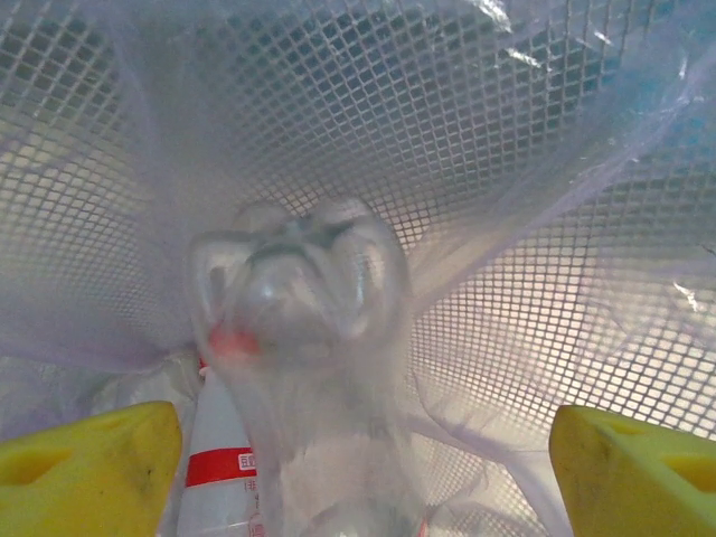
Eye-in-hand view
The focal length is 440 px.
Q1. Which is closer: pixel [86, 468], pixel [218, 469]?
A1. Pixel [86, 468]

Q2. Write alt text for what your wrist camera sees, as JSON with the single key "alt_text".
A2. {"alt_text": "A clear plastic bottle, base up, beside a white bottle with a red band in a mesh container lined with a see-through bag, with yellow gripper fingers at both sides."}

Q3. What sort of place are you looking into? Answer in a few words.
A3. A mesh bin with a plastic liner

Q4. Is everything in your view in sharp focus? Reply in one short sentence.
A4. No, the clear object in the middle looks blurry.

